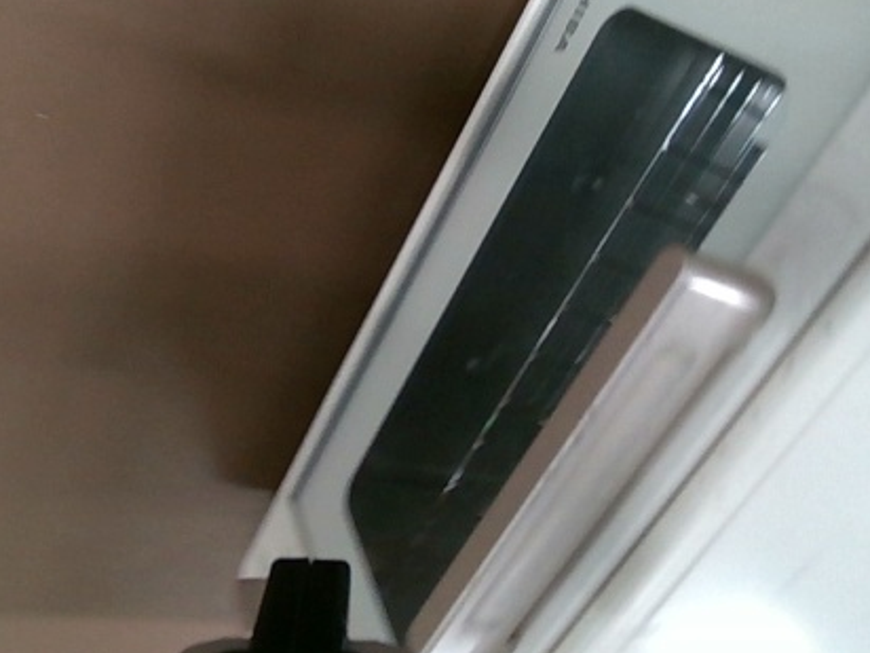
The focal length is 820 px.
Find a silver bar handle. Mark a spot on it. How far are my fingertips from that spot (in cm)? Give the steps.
Where the fingertips would meet: pixel (321, 591), depth ≈ 15.5 cm
Silver bar handle: pixel (617, 417), depth ≈ 19.0 cm
Forward = object depth - fingertip depth = 19.0 - 15.5 = 3.5 cm
Right of the fingertips ≈ 6.7 cm
Down from the fingertips ≈ -2.9 cm
Distance = √(forward² + right² + down²) = √(3.5² + 6.7² + (-2.9)²) = 8.1 cm
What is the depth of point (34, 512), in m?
0.40
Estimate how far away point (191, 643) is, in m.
0.49
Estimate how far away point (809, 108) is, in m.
0.19
